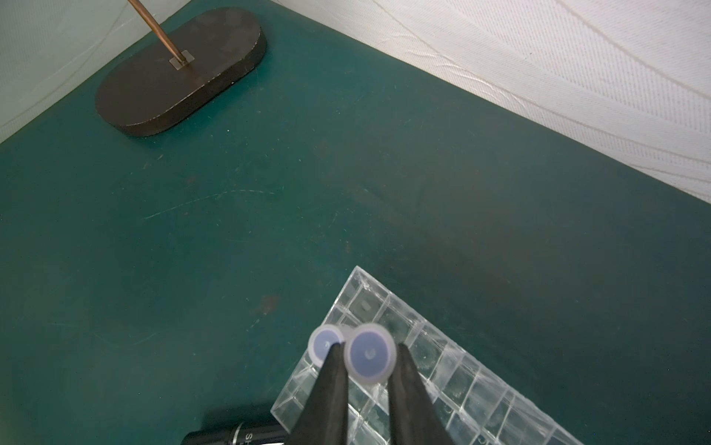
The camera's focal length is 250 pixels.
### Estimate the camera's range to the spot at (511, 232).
22.8 centimetres

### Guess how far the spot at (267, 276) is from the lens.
22.8 centimetres

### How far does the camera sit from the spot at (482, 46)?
27.3 centimetres

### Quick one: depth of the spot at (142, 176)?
28.1 centimetres

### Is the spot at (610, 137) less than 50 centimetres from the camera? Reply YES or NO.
YES

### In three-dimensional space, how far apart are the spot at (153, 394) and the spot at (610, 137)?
47.0 centimetres

